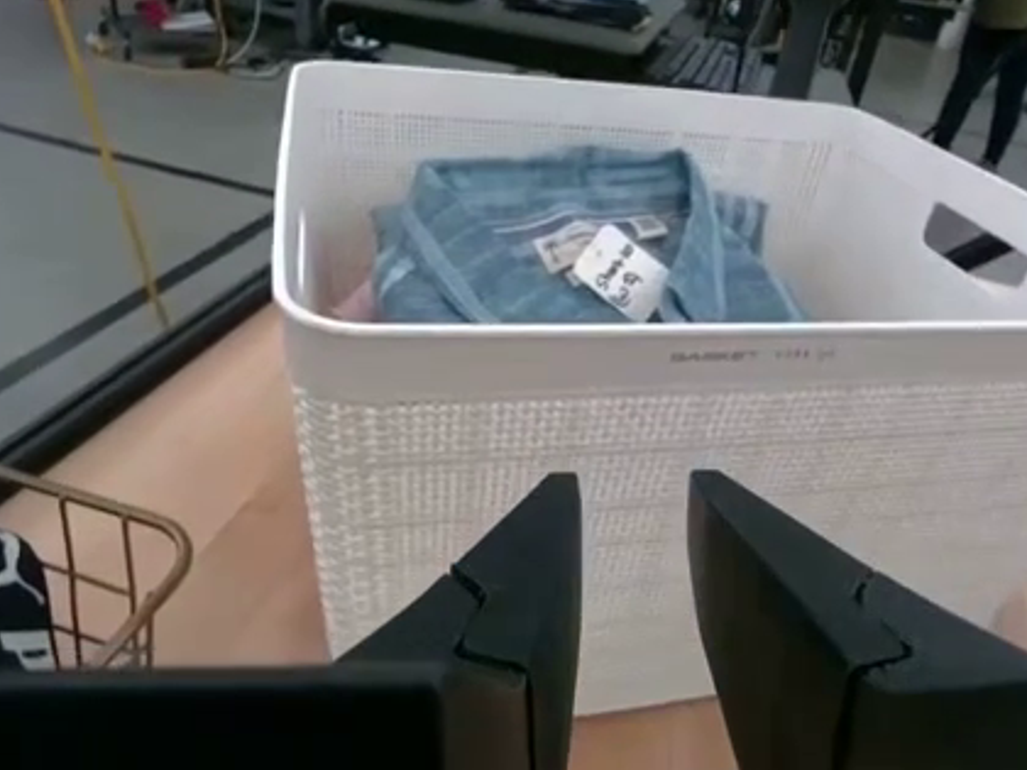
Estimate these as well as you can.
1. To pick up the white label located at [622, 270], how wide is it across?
Roughly 4.8 cm
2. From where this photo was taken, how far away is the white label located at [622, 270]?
Roughly 42.1 cm
